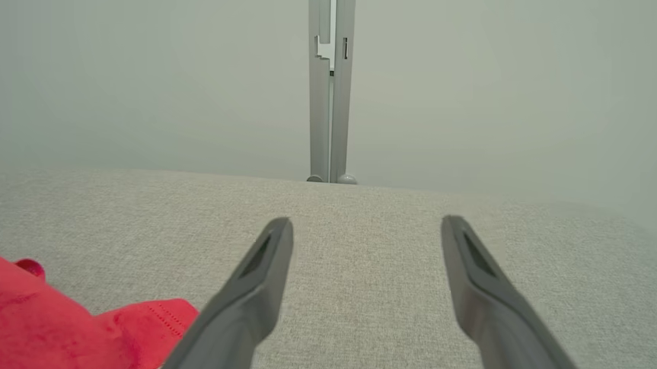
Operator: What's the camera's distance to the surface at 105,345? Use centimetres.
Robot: The surface at 105,345 has a depth from the camera of 20 centimetres.
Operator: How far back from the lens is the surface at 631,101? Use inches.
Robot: The range from the camera to the surface at 631,101 is 25 inches.
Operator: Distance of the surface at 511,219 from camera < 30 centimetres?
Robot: no
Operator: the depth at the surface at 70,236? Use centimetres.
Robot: The distance from the camera to the surface at 70,236 is 34 centimetres.
